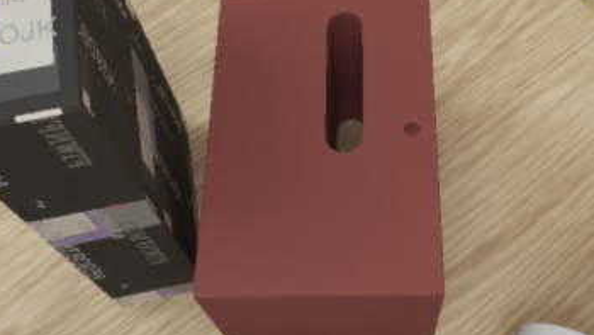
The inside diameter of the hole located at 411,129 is 5 mm.
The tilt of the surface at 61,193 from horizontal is 90°.
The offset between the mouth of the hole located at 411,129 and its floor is 4 mm.
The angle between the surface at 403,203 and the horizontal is 0°.
